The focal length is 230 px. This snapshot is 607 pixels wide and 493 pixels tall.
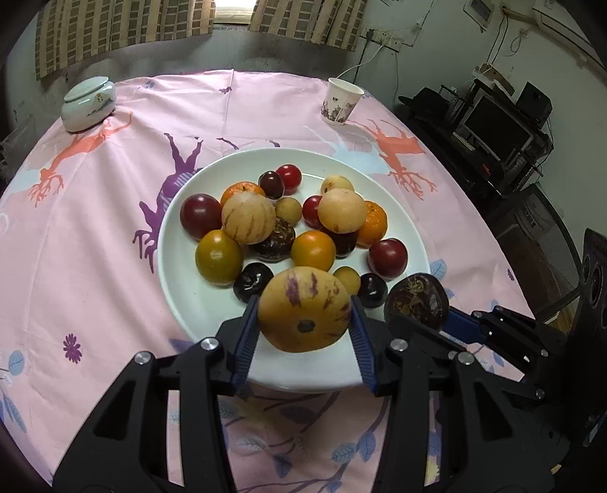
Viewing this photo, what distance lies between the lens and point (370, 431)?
14.0 cm

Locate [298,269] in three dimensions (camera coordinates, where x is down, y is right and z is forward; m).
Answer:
(0.013, -0.002, 0.105)

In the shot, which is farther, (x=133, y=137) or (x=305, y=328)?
(x=133, y=137)

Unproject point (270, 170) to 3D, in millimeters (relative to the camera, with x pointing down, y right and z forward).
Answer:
(-82, -38, 260)

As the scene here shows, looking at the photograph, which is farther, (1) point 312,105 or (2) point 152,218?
(1) point 312,105

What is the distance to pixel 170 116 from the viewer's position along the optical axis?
0.321 metres

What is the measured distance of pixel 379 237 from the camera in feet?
0.737

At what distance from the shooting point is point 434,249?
272mm

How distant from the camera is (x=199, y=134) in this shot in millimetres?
303

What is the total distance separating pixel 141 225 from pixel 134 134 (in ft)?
0.697

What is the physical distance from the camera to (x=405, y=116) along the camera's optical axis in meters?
1.110

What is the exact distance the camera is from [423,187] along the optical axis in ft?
1.180

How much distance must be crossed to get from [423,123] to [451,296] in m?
1.092

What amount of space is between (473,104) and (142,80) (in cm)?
166.8

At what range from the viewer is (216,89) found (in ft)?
1.313

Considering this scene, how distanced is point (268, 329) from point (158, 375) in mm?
55

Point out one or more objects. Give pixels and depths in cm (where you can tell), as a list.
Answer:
- paper cup [341, 101]: 36.5 cm
- white plate [394, 212]: 25.9 cm
- pink floral tablecloth [95, 227]
- lidded ceramic jar [87, 103]

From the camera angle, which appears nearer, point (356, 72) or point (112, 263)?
point (112, 263)
